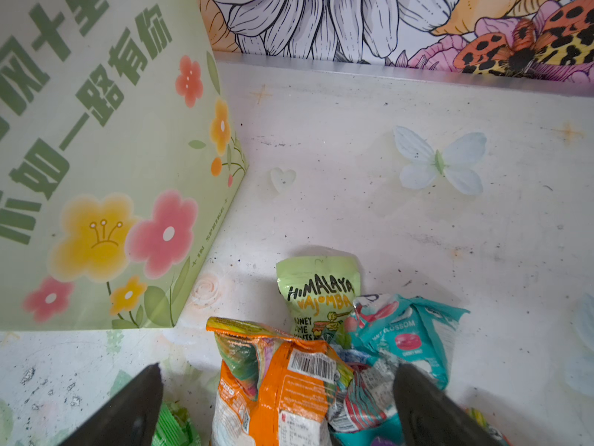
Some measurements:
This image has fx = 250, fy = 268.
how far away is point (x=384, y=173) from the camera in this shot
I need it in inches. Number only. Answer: 12.4
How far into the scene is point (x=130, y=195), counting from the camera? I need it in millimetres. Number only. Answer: 156
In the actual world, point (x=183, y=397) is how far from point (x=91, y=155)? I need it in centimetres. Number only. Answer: 22.9
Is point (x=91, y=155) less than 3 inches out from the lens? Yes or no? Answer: no
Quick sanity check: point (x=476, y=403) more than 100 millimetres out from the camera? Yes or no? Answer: yes
